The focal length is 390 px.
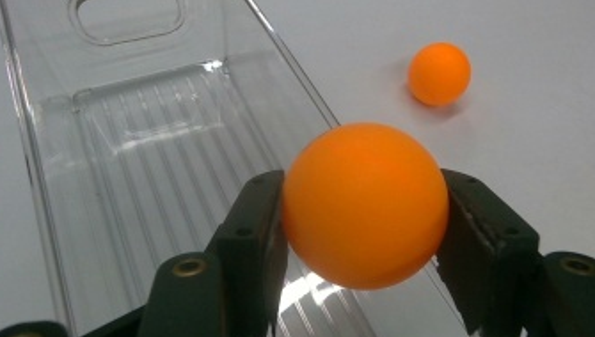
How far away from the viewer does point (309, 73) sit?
0.265 meters

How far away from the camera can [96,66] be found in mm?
232

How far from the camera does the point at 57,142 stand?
21.6cm

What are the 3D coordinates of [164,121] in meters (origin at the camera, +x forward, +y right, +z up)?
(0.230, -0.077, 0.027)

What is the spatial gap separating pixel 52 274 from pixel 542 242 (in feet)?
0.816

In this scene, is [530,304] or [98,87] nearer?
[530,304]

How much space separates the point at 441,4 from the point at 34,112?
0.308 meters

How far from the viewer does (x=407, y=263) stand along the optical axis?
0.071 metres

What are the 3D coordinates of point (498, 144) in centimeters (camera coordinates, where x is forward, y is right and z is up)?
(24.4, 13.2, 1.6)

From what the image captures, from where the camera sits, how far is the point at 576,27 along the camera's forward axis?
12.92 inches

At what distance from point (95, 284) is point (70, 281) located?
11 millimetres

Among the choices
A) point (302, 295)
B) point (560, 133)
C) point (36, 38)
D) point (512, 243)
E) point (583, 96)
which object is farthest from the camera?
point (583, 96)

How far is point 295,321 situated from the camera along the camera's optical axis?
0.573ft

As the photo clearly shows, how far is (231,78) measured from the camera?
255mm

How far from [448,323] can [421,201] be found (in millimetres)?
138

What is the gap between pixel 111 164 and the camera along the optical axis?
0.696 ft

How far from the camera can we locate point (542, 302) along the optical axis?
6.2 centimetres

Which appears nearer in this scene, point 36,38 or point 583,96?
point 36,38

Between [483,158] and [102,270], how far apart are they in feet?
0.727

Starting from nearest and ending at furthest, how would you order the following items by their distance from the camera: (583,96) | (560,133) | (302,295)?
(302,295), (560,133), (583,96)

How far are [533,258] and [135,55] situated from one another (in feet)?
0.786

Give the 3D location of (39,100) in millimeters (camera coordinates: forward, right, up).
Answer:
(228, -145, 39)

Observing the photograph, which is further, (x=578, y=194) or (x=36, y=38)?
(x=578, y=194)
